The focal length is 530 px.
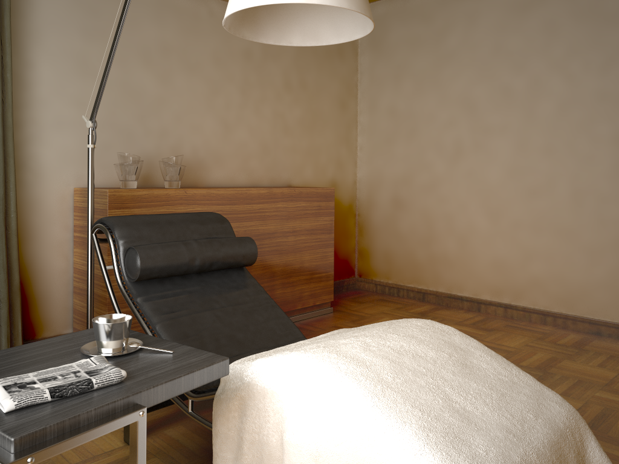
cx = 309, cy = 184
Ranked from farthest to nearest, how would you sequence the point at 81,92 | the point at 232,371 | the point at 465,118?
1. the point at 465,118
2. the point at 81,92
3. the point at 232,371

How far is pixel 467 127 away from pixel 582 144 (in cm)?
81

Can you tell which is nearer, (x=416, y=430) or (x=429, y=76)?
(x=416, y=430)

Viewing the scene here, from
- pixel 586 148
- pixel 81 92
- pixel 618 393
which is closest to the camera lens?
pixel 618 393

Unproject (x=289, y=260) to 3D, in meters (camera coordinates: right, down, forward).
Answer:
(-0.13, 0.50, 3.51)

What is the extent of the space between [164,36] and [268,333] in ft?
6.90

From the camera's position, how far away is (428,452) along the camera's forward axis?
3.56ft

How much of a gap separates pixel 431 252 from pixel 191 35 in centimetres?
239

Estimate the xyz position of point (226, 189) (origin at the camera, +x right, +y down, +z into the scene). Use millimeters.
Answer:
(-489, 32, 3138)

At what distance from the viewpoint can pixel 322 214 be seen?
12.2 ft

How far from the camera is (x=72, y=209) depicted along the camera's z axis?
2.94 meters

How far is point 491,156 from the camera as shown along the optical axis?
3830mm

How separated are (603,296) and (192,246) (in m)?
2.63

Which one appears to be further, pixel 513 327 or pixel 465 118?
pixel 465 118

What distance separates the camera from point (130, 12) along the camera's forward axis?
10.4 ft

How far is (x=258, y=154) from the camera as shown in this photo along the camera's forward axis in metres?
3.88

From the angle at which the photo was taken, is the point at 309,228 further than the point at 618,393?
Yes

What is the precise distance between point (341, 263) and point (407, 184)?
0.88 meters

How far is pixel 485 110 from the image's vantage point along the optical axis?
386cm

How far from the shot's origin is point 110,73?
121 inches

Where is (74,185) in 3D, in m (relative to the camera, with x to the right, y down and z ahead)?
(-1.30, 0.01, 2.94)

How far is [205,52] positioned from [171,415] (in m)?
2.29

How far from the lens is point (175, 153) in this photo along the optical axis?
339 centimetres
